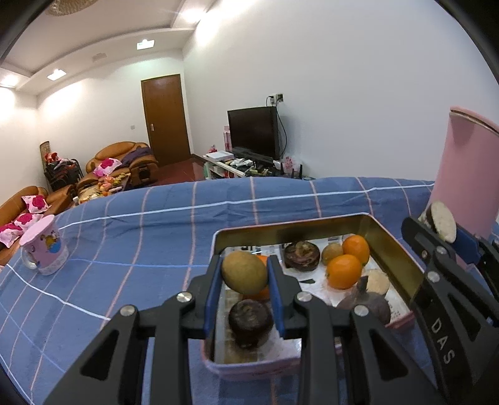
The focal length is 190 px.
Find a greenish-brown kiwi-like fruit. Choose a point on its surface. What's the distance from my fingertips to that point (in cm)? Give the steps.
Where the fingertips would meet: pixel (243, 262), depth ≈ 13.1 cm
Greenish-brown kiwi-like fruit: pixel (244, 273), depth ≈ 10.3 cm
Ahead = object depth - fingertip depth = 10.3 - 13.1 = -2.8 cm
Right of the fingertips ≈ 0.0 cm
Down from the fingertips ≈ -0.1 cm
Total distance = √(ahead² + right² + down²) = √((-2.8)² + 0.0² + (-0.1)²) = 2.8 cm
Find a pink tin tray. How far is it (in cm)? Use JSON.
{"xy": [290, 229], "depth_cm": 22.5}
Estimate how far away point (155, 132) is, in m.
3.595
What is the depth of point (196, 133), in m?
3.623
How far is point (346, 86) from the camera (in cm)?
85.2
